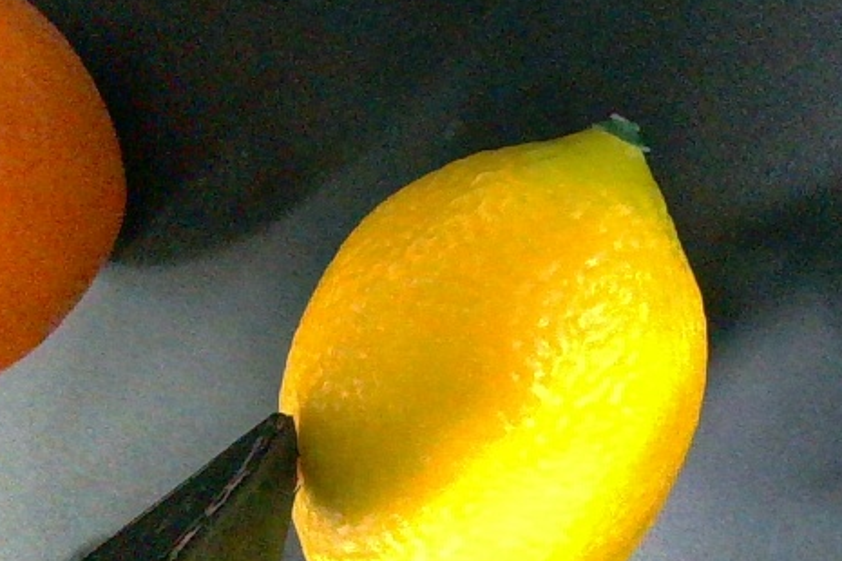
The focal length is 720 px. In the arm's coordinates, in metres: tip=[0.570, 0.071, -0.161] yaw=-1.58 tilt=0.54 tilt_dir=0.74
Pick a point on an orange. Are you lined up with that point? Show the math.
Orange: pixel (20, 165)
Where the gripper would land: (583, 445)
Error right in the image ≈ -0.106 m
Error up in the image ≈ 0.038 m
Image right, in the arm's axes = (cos(yaw), sin(yaw)) = (cos(-1.58), sin(-1.58)) = (-0.009, -1.000)
Image up, in the arm's axes = (-sin(yaw), cos(yaw)) = (1.000, -0.009)
Move = error right × image right + error up × image up = -0.106 × (-0.009, -1.000) + 0.038 × (1.000, -0.009) = (0.039, 0.106) m
Target = tip + move = (0.570, 0.071) + (0.039, 0.106) = (0.609, 0.177) m
Distance to move = √(0.039² + 0.106²) = 0.113 m
Lined up (within 0.02 m)? 0.113 ≥ 0.02, so no
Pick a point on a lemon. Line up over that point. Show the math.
Lemon: pixel (500, 382)
Where the gripper would land: (583, 445)
Error right in the image ≈ -0.006 m
Error up in the image ≈ 0.013 m
Image right, in the arm's axes = (cos(yaw), sin(yaw)) = (cos(-1.58), sin(-1.58)) = (-0.009, -1.000)
Image up, in the arm's axes = (-sin(yaw), cos(yaw)) = (1.000, -0.009)
Move = error right × image right + error up × image up = -0.006 × (-0.009, -1.000) + 0.013 × (1.000, -0.009) = (0.013, 0.006) m
Target = tip + move = (0.570, 0.071) + (0.013, 0.006) = (0.583, 0.077) m
Distance to move = √(0.013² + 0.006²) = 0.014 m
Lined up already (within 0.02 m)? 0.014 < 0.02, so yes
